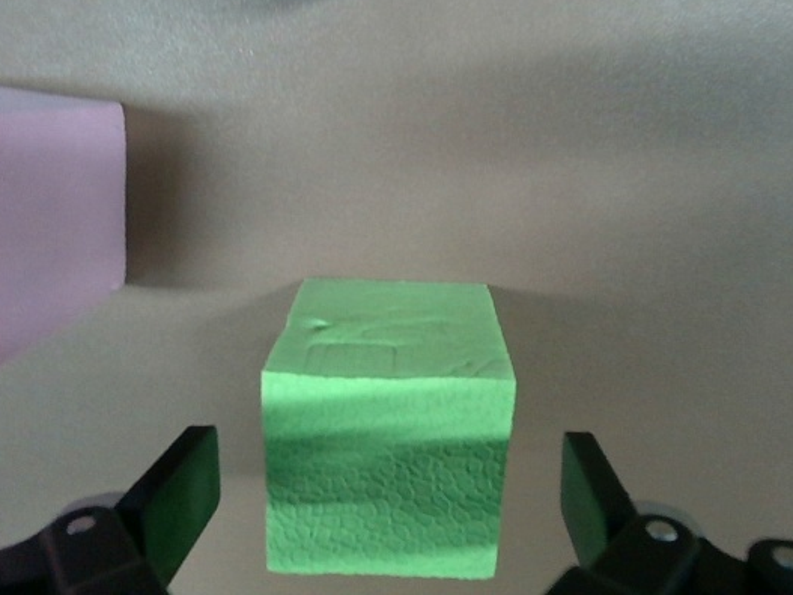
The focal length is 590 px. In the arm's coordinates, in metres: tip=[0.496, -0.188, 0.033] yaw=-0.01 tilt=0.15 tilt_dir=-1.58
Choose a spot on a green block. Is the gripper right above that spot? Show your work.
Green block: at (390, 384)
Where the gripper would land: (390, 460)
Offset right in the image: about 0.003 m
Offset up in the image: about 0.034 m
Image right, in the arm's axes = (cos(yaw), sin(yaw)) = (cos(-0.01), sin(-0.01)) = (1.000, -0.010)
Image up, in the arm's axes = (-sin(yaw), cos(yaw)) = (0.010, 1.000)
Move = offset right * image right + offset up * image up = 0.003 * (1.000, -0.010) + 0.034 * (0.010, 1.000) = (0.003, 0.034) m
Target = tip + move = (0.496, -0.188) + (0.003, 0.034) = (0.499, -0.154) m
Length of the move = sqrt(0.003^2 + 0.034^2) = 0.034 m
Lined up (within 0.02 m)? 0.034 >= 0.02, so no
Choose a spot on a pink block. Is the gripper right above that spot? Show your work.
Pink block: at (33, 161)
Where the gripper would land: (390, 460)
Offset right in the image: about -0.081 m
Offset up in the image: about 0.087 m
Image right, in the arm's axes = (cos(yaw), sin(yaw)) = (cos(-0.01), sin(-0.01)) = (1.000, -0.010)
Image up, in the arm's axes = (-sin(yaw), cos(yaw)) = (0.010, 1.000)
Move = offset right * image right + offset up * image up = -0.081 * (1.000, -0.010) + 0.087 * (0.010, 1.000) = (-0.080, 0.088) m
Target = tip + move = (0.496, -0.188) + (-0.080, 0.088) = (0.416, -0.100) m
Length of the move = sqrt((-0.080)^2 + 0.088^2) = 0.119 m
Lined up (within 0.02 m)? 0.119 >= 0.02, so no
